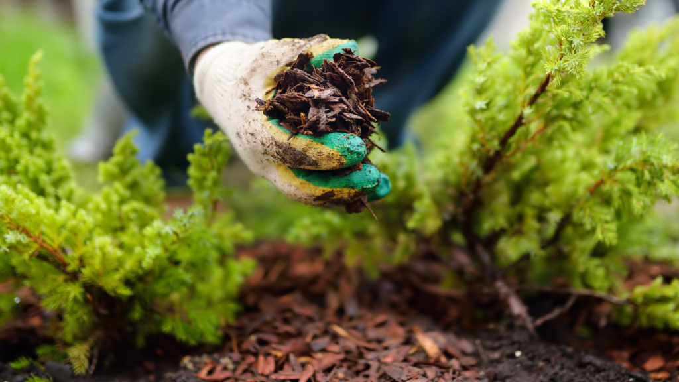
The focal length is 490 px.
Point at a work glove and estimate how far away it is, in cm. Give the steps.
Location: (268, 138)
Endpoints: (213, 47), (355, 200)
Apparent size = sqrt((355 - 213)**2 + (200 - 47)**2) = 209 px
True size ~ 15.0 cm
Distance = focal length * true size / apparent size = 490 * 15.0 / 209 = 35.2 cm
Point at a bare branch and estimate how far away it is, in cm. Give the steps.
Location: (574, 292)
Endpoints: (516, 287), (631, 302)
Apparent size = sqrt((631 - 516)**2 + (302 - 287)**2) = 116 px
True size ~ 10.4 cm
Distance = focal length * true size / apparent size = 490 * 10.4 / 116 = 43.9 cm
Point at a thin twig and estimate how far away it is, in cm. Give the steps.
Location: (501, 148)
Endpoints: (461, 214), (548, 74)
Apparent size = sqrt((548 - 461)**2 + (214 - 74)**2) = 165 px
True size ~ 14.4 cm
Distance = focal length * true size / apparent size = 490 * 14.4 / 165 = 42.8 cm
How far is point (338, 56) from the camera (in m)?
0.336
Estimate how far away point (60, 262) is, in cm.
37.1
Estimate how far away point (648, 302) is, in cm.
43.6
